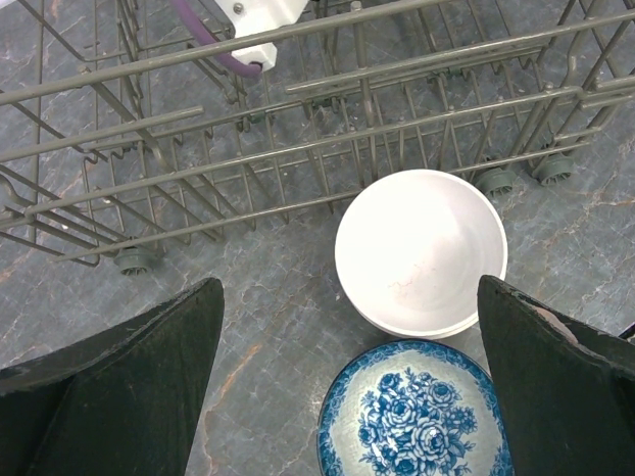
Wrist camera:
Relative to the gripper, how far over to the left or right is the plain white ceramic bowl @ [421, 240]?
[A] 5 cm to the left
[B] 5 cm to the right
B
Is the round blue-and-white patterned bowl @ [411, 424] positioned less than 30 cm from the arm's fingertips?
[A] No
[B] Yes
B
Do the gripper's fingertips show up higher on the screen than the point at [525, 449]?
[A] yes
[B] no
A
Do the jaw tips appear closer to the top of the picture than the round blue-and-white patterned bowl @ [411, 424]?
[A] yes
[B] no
A
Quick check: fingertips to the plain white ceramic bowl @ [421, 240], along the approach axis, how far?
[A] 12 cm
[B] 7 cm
A
